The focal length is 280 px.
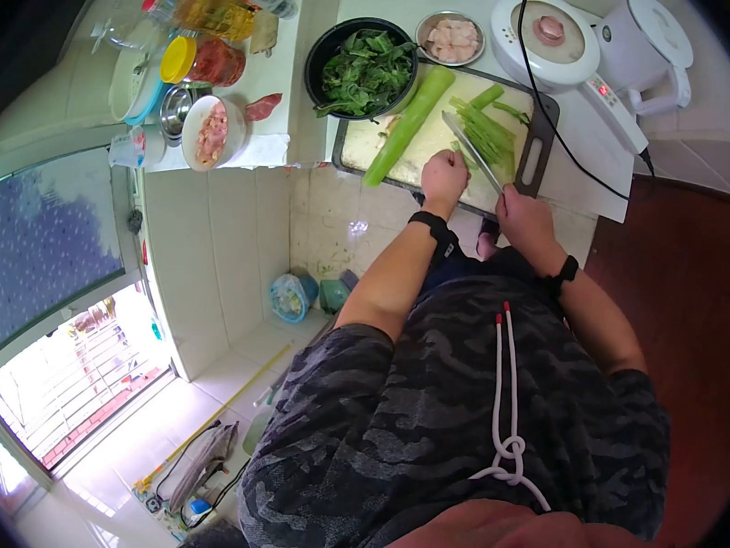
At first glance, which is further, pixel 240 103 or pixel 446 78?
pixel 240 103

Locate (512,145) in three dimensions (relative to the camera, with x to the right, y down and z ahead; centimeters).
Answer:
(27.7, -24.3, 43.4)

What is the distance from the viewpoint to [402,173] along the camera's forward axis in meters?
0.535

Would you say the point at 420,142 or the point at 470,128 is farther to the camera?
the point at 420,142

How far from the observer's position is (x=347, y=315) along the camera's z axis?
34.3 centimetres

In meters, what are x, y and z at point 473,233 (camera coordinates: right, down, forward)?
(0.487, -0.183, 1.183)

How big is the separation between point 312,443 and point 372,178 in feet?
1.533

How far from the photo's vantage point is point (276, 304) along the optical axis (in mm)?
1442

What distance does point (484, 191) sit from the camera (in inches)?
19.13

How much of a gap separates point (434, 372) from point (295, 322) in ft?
4.479

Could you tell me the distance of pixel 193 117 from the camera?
16.47 inches

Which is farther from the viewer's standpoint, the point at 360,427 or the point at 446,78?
the point at 446,78

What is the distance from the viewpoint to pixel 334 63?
16.27 inches

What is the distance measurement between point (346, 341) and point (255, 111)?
44.2 centimetres

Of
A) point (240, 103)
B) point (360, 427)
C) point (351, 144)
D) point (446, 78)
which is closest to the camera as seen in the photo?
point (360, 427)

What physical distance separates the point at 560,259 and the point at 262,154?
0.541 m

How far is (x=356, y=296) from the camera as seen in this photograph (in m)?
0.351

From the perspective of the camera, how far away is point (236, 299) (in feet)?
4.044

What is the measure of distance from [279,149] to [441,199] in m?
0.298

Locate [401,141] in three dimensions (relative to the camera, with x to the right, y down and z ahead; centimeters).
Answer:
(6.9, -24.9, 48.5)

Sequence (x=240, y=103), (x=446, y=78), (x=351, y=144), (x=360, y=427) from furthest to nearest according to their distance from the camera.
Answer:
(x=351, y=144), (x=240, y=103), (x=446, y=78), (x=360, y=427)

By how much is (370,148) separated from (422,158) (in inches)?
4.28

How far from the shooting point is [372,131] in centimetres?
52.2
